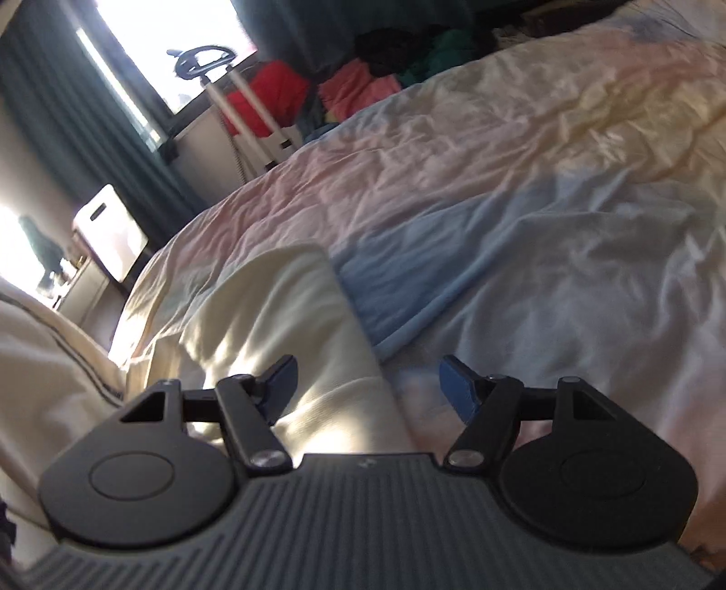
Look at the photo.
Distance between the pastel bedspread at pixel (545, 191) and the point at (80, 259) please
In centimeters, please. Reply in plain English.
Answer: The direct distance between the pastel bedspread at pixel (545, 191) and the point at (80, 259) works out to 202.0 centimeters.
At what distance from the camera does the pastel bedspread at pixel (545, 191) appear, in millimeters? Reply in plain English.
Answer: The pastel bedspread at pixel (545, 191) has a depth from the camera of 278 millimeters.
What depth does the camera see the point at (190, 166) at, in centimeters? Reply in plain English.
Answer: From the lens, the point at (190, 166) is about 159.2 centimeters away.
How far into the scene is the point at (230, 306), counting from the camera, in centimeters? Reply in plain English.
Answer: The point at (230, 306) lies at roughly 31.2 centimeters from the camera.
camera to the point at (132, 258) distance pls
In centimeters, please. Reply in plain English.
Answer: Looking through the camera, the point at (132, 258) is about 123.1 centimeters away.
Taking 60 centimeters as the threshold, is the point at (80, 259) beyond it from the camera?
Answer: Yep.
